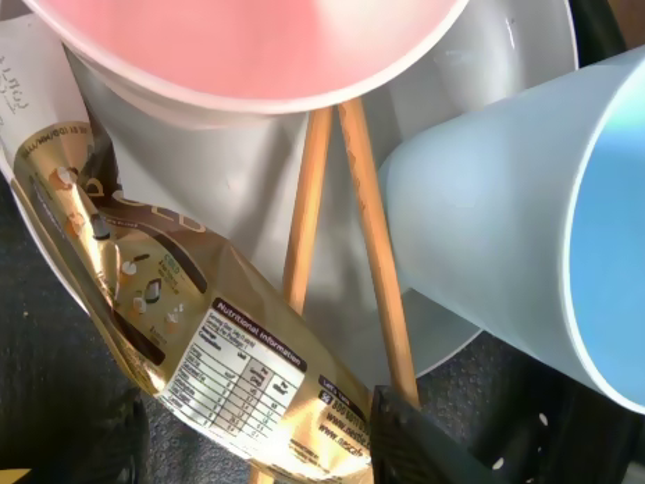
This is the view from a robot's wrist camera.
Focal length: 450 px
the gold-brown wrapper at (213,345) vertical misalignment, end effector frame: 0.8 cm up
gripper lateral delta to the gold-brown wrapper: 1.0 cm left
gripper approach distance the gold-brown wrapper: 1.2 cm
